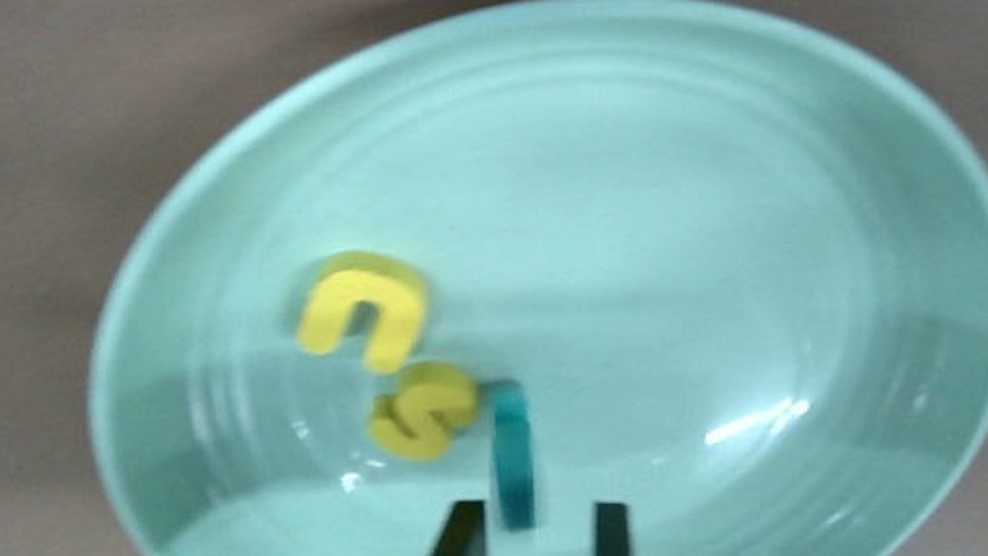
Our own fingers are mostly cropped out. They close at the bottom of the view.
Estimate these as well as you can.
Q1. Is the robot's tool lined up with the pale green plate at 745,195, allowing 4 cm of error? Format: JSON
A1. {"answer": false}

